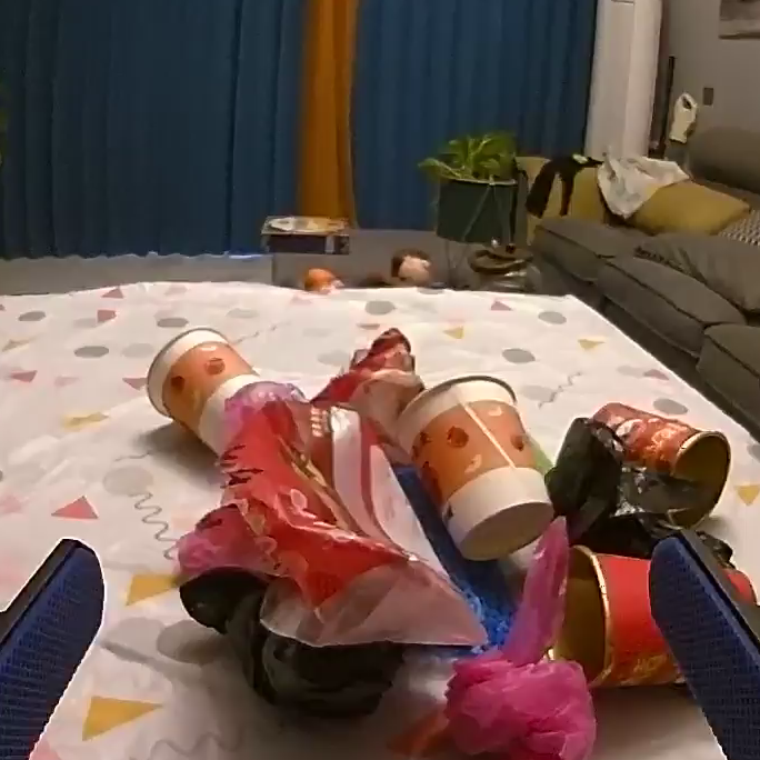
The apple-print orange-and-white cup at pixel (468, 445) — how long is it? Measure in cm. 9.7 centimeters
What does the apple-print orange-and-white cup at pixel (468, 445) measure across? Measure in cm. 5.8 centimeters
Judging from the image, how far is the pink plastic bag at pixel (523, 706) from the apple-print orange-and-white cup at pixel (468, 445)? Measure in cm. 14.9 centimeters
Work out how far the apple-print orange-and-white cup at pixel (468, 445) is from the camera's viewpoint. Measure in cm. 34.5 centimeters
